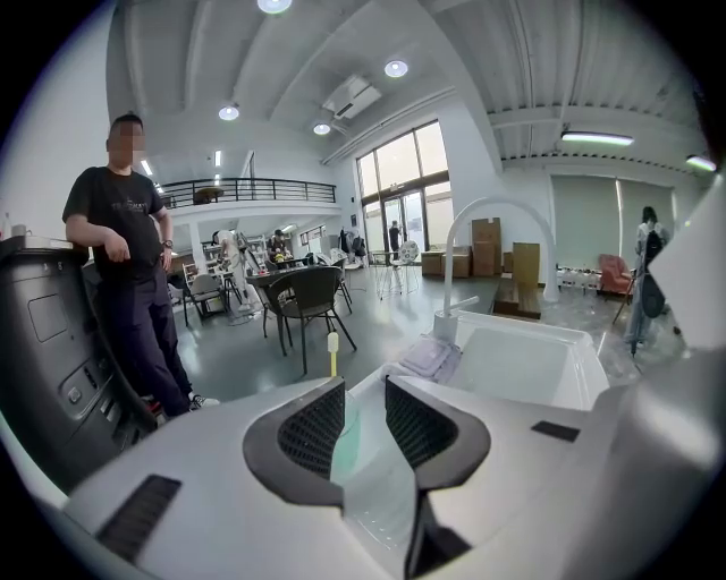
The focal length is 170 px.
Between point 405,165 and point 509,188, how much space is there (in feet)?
10.05

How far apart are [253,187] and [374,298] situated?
542.5 cm

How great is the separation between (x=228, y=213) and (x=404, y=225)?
212.26 inches

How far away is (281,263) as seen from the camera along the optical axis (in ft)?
10.33

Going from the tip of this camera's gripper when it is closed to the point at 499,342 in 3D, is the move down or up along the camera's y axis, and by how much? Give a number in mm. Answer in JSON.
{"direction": "down", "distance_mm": 100}

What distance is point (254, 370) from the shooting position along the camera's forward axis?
44.66 inches

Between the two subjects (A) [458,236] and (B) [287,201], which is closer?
(A) [458,236]

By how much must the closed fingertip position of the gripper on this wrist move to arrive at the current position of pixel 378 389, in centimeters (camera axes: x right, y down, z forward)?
(1.6, 12.5, 17.7)

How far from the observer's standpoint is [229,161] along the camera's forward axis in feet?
14.41

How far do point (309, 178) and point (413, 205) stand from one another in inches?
157.21

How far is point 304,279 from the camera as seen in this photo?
100.3cm

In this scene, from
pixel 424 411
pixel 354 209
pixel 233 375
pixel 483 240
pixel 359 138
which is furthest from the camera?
pixel 354 209

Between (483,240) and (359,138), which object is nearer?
(483,240)

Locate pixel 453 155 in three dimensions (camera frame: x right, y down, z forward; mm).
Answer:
(2171, -3345, 3299)

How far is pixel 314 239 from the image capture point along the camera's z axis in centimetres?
691.4

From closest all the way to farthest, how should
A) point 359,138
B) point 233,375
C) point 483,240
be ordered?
point 233,375, point 483,240, point 359,138

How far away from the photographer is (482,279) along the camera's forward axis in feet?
9.87

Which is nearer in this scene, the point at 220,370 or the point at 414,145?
the point at 220,370

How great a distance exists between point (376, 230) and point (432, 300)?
4.55m

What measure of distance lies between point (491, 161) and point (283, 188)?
233.01 inches

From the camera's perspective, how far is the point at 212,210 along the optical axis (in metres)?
3.62

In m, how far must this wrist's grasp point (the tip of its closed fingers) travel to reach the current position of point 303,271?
0.96

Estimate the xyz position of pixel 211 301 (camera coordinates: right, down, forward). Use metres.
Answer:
(-3.483, 0.243, 3.143)

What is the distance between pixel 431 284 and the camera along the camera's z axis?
3.07 meters

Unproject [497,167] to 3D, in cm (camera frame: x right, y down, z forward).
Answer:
(270.6, -254.6, 252.5)

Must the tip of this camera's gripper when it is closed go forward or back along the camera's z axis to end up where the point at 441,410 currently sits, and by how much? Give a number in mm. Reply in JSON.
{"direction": "back", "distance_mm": 48}

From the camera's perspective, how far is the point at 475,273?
327.7 cm
